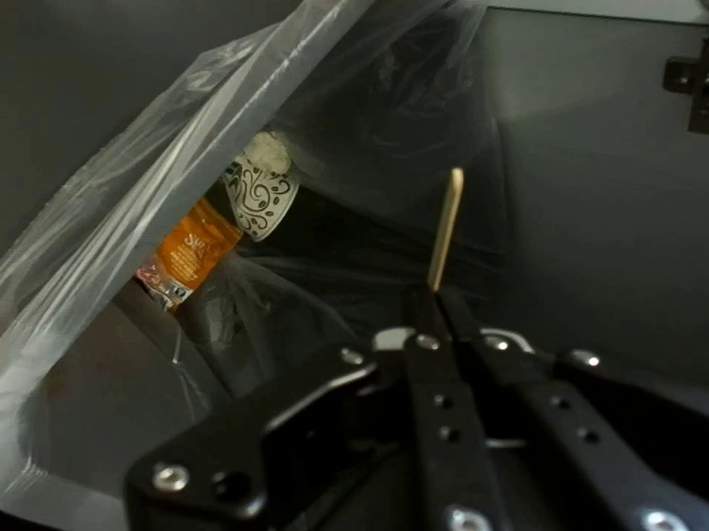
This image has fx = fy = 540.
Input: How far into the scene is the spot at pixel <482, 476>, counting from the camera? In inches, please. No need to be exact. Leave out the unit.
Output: 3
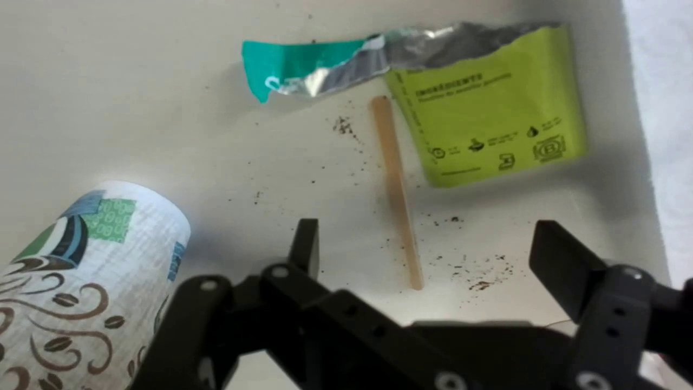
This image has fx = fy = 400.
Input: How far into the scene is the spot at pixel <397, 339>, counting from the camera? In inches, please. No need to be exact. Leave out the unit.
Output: 3
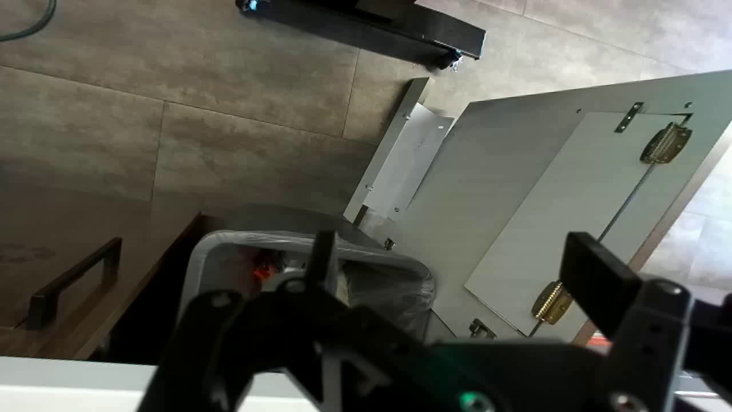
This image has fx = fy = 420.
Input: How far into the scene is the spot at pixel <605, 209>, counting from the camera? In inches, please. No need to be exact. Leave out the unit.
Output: 20
